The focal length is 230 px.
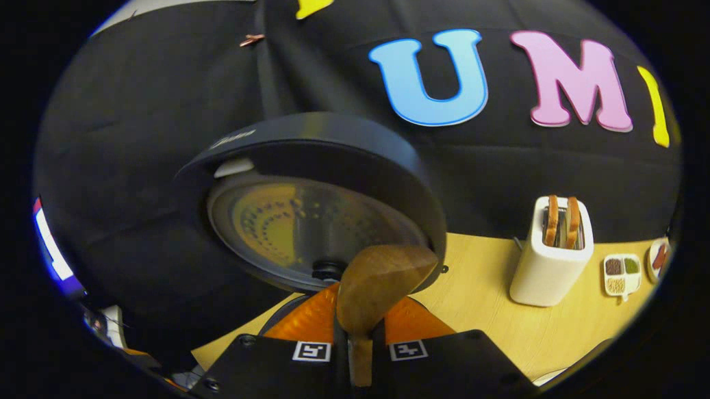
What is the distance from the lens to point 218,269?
860 mm

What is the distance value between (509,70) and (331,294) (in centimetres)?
60.6

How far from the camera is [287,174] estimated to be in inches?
3.89

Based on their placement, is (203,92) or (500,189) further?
(203,92)

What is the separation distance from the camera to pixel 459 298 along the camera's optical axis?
36.6 cm

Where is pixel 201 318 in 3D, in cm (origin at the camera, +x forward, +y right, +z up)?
(68.1, -71.1, -64.9)

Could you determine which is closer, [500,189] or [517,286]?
[517,286]

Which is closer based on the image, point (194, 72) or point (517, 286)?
point (517, 286)

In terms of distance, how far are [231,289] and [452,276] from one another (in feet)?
3.268

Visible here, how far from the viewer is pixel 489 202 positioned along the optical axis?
0.528 m

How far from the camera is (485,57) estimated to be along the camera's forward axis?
35.1 cm

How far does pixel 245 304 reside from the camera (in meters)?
0.913

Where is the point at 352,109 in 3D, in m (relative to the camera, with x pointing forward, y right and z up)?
(0.633, -0.009, 0.316)

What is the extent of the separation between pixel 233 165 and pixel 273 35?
93.6 centimetres

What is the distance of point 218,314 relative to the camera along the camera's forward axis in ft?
2.518

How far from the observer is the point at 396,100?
1.738 feet

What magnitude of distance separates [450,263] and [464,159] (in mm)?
301

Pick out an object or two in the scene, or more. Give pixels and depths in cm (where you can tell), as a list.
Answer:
- holder [550, 255]
- lid [321, 209]
- small divided dish [622, 275]
- spoon bowl [384, 282]: 8.3 cm
